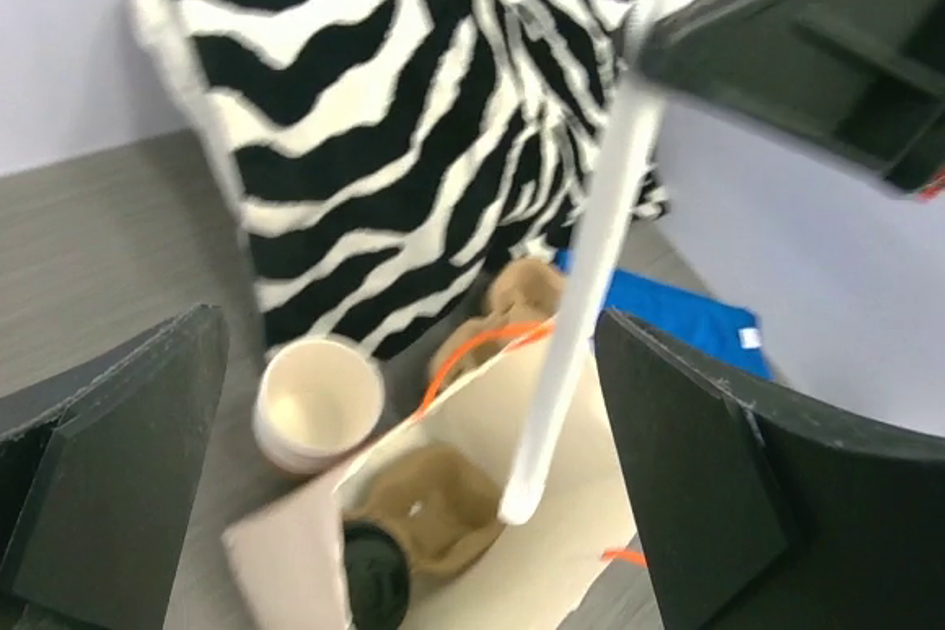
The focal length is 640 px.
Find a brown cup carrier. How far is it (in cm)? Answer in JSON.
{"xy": [432, 505], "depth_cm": 57.8}
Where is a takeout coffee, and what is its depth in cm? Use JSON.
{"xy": [377, 577], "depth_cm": 43.0}
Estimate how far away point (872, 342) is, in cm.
78.9
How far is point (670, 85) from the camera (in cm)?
13.3
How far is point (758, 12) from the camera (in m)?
0.128
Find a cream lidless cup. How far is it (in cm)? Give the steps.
Location: (318, 406)
Endpoints: (269, 459), (358, 352)
Apparent size = sqrt((358 - 269)^2 + (459 - 352)^2) = 139 px
Real size ≈ 10.0 cm
Distance = focal length * real size / apparent size = 640 * 10.0 / 139 = 46.0 cm
